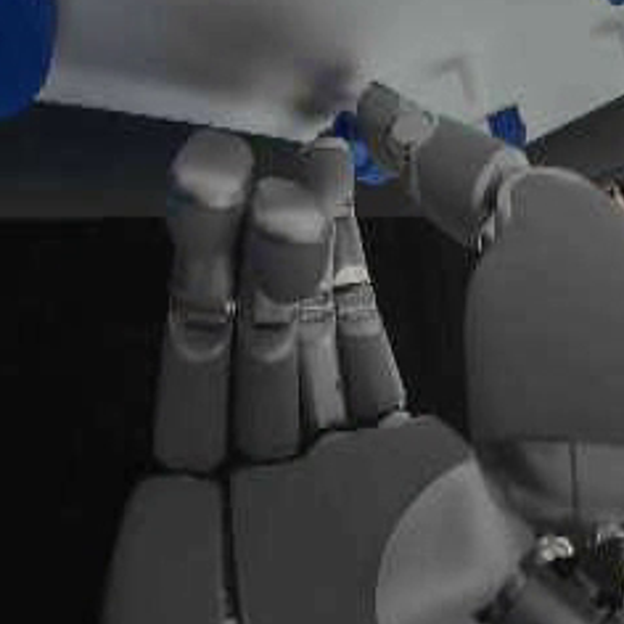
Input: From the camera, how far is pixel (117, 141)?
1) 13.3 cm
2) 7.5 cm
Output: 1) 13.3 cm
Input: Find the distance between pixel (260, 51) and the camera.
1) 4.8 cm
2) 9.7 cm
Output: 2) 9.7 cm
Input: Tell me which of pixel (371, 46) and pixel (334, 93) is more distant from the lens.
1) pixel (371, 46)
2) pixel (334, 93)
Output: 2) pixel (334, 93)
